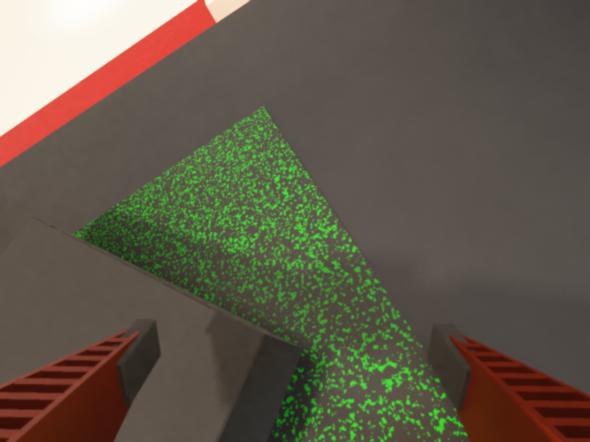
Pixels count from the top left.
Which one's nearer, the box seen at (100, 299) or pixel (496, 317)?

pixel (496, 317)

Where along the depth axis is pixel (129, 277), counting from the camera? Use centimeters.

approximately 16.2 cm

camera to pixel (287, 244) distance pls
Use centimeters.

approximately 18.3 cm

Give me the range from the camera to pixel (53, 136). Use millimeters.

approximately 460 mm

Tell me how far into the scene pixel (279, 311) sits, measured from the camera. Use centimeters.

approximately 16.3 cm

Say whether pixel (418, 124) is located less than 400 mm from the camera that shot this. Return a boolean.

true

